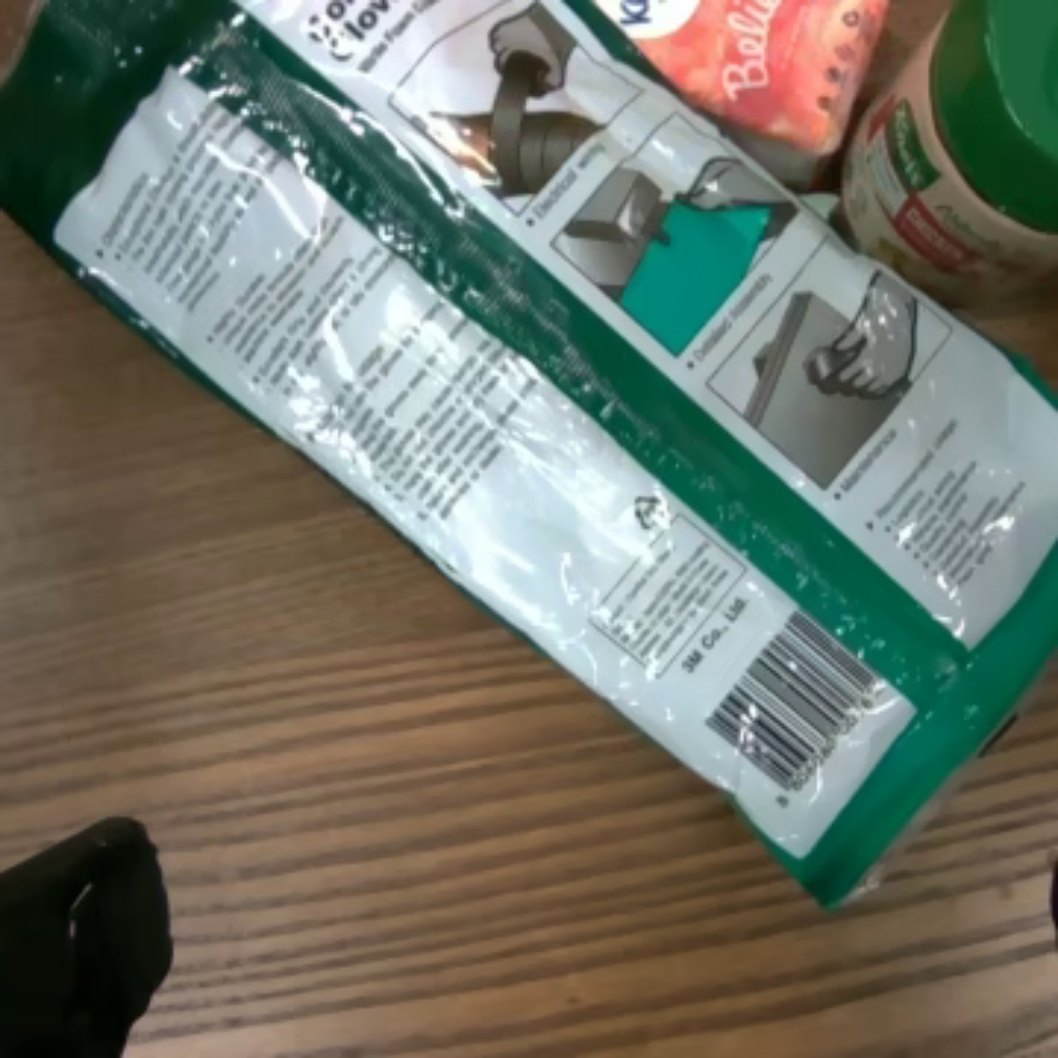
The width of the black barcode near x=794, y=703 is four centimetres.
